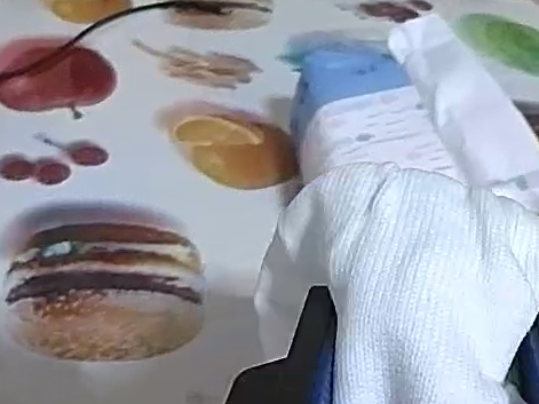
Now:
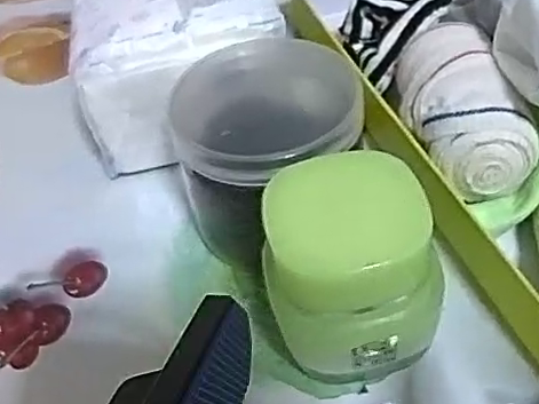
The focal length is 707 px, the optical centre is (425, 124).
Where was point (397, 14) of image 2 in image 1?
out of view
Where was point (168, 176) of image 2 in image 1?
hidden
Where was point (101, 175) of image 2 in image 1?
hidden
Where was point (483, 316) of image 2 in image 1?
out of view
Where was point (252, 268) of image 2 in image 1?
out of view
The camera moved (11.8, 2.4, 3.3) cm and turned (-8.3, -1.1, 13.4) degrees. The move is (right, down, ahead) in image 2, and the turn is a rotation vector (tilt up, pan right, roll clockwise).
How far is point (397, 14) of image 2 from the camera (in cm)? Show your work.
In image 1: out of view, so can't triangulate
Depth by eye ≈ 31.7 cm
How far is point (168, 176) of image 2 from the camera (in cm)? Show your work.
In image 1: hidden, so can't triangulate
Depth by eye ≈ 28.9 cm
